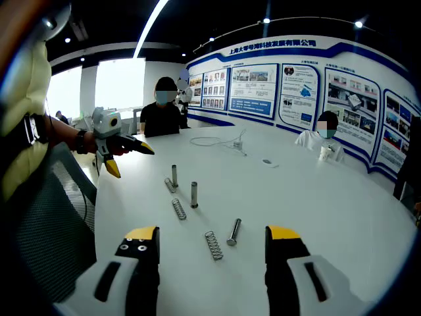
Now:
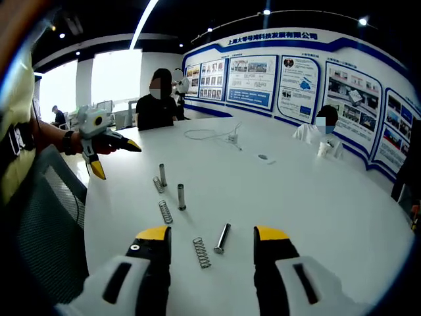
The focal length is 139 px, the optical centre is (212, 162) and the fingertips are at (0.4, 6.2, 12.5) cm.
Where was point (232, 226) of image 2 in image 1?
[242, 221]
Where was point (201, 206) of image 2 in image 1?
[211, 205]
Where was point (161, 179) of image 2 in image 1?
[173, 180]
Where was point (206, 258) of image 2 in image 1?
[219, 250]
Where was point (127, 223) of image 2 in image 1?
[139, 220]
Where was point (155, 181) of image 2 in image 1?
[166, 182]
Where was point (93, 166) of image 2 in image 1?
[107, 165]
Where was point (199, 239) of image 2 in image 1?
[211, 233]
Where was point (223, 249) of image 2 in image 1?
[235, 240]
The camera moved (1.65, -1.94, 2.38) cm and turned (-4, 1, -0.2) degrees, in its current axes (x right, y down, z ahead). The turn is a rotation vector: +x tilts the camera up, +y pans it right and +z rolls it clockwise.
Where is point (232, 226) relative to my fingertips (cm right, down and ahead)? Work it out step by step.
In image 1: (242, 221)
Lens distortion: small
With the camera's turn undone = (242, 221) rotated by (4, -1, 0.2) degrees = (239, 210)
Parallax in y = 210 - 226 = -16 px
Pixels from centre = 210 - 162 = 48 px
Depth = (focal length * move down - pixels from centre * move ahead) / parallax = (139 * (-1.94) - 48 * 2.38) / (-16) = (-269.66 - 114.24) / (-16) = -383.9 / (-16) = 24.0 cm
Right of the camera ≈ 3.7 cm
Down from the camera ≈ 11.8 cm
From the fingertips = (right, down, depth) - fingertips = (3.7, 11.8, 24.0) - (0.4, 6.2, 12.5) = (3.3, 5.6, 11.5) cm
If I closed now, would that point be between the fingertips? no
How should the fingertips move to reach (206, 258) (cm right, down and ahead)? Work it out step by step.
In image 1: (219, 250)
Lens distortion: too large to triangulate
Depth by eye ≈ 17.4 cm
Right of the camera ≈ -0.9 cm
Down from the camera ≈ 14.4 cm
From the fingertips = (right, down, depth) - fingertips = (-0.9, 14.4, 17.4) - (0.4, 6.2, 12.5) = (-1.3, 8.2, 4.9) cm
If I closed now, would that point be between the fingertips? no
